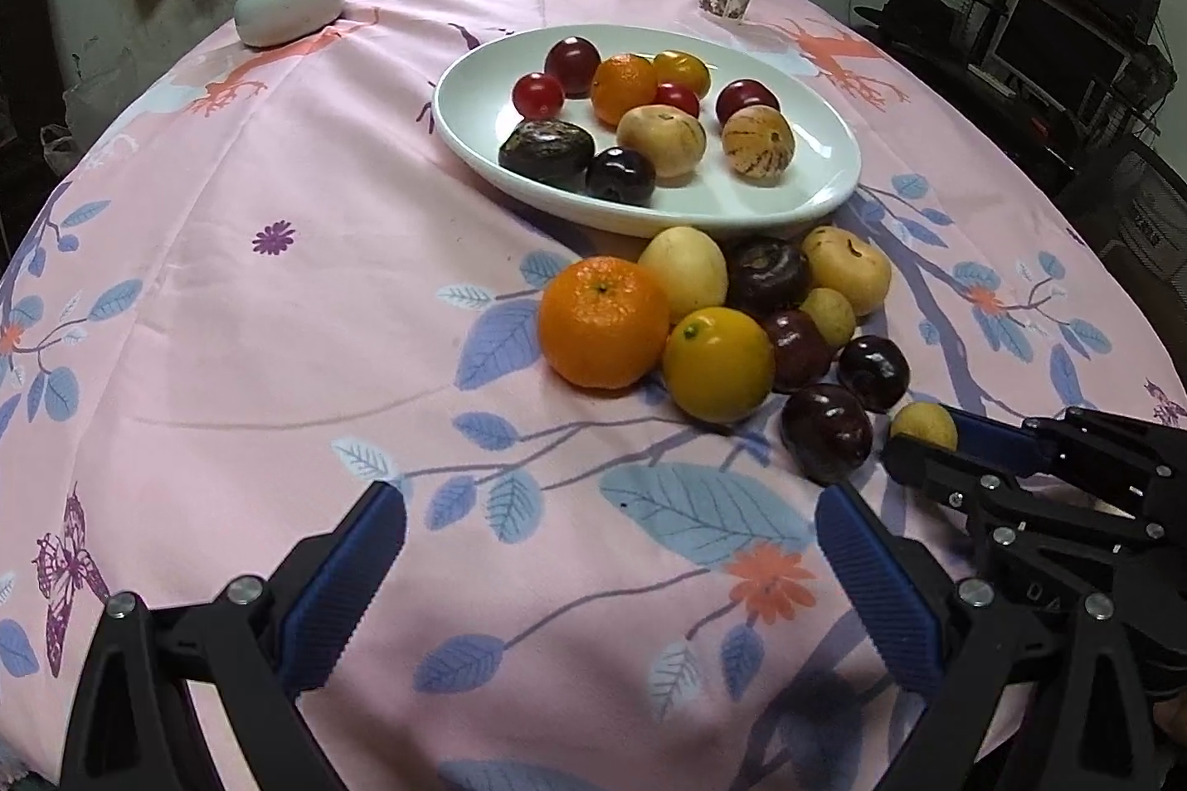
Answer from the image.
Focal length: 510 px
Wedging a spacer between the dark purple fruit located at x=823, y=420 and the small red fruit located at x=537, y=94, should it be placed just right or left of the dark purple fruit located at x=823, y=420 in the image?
Left.
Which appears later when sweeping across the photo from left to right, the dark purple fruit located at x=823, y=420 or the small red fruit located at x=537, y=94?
The dark purple fruit.
